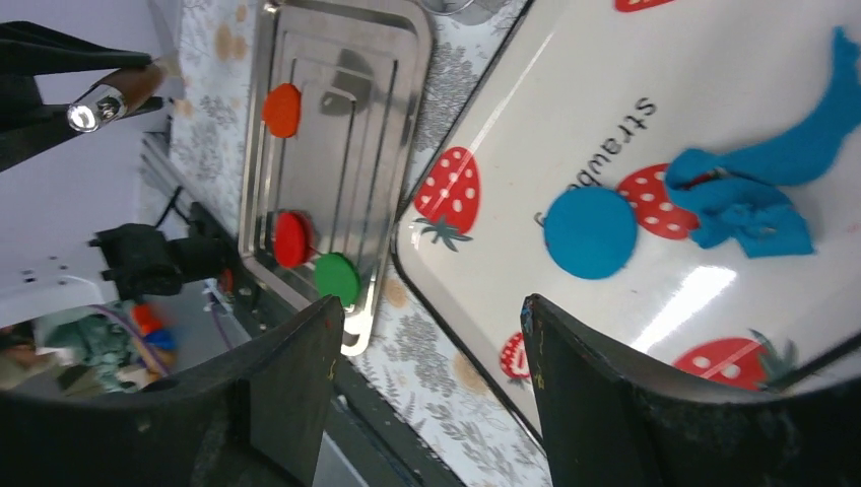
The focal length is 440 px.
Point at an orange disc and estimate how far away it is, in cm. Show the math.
Position in the image: (282, 110)
Edge pixels: (282, 83), (282, 137)
Span in the image = 137 - 83 = 54 px
Physical span ≈ 5.8 cm
Distance = focal length · physical span / span in the image = 440 · 5.8 / 54 = 47.3 cm
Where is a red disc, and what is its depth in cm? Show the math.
Position in the image: (292, 237)
Edge pixels: (291, 212), (291, 267)
Span in the image = 267 - 212 = 55 px
Physical span ≈ 6.5 cm
Distance = focal length · physical span / span in the image = 440 · 6.5 / 55 = 52.0 cm
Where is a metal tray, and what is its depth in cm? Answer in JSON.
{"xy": [335, 101], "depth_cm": 44.2}
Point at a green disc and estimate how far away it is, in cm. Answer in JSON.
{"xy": [337, 278], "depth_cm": 47.4}
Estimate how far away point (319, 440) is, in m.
0.117
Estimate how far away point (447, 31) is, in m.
0.348
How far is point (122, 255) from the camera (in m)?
0.515
